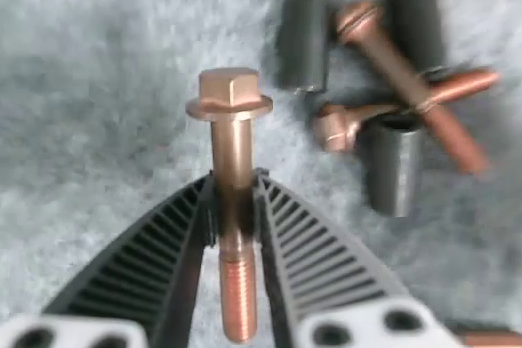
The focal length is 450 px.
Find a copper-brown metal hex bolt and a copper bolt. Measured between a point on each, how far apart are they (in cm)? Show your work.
Copper-brown metal hex bolt: at (336, 123), depth ≈ 15.9 cm
Copper bolt: at (359, 30), depth ≈ 16.1 cm
Offset across the image ≈ 3.4 cm
Depth offset = 16.1 - 15.9 = 0.2 cm
Straight-line distance = √(offset across the image² + depth offset²) = √(3.4² + 0.2²) = 3.4 cm
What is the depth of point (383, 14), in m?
0.17
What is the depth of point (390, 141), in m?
0.15
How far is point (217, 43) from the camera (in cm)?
17.1
